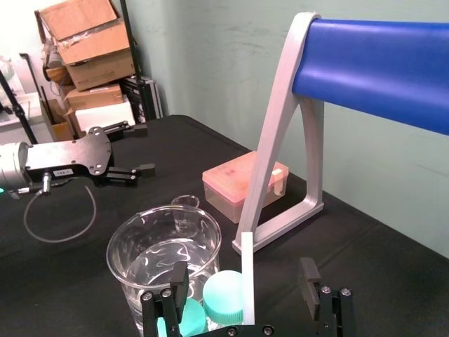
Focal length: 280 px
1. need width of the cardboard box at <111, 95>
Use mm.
My estimate is 110 millimeters.
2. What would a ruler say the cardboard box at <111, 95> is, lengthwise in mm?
Looks like 308 millimeters.
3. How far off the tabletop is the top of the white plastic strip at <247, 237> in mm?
It reaches 164 millimeters.
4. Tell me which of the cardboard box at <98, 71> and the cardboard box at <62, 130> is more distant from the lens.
It would be the cardboard box at <62, 130>.
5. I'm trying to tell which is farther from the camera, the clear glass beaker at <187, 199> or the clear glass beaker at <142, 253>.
The clear glass beaker at <187, 199>, I'd say.
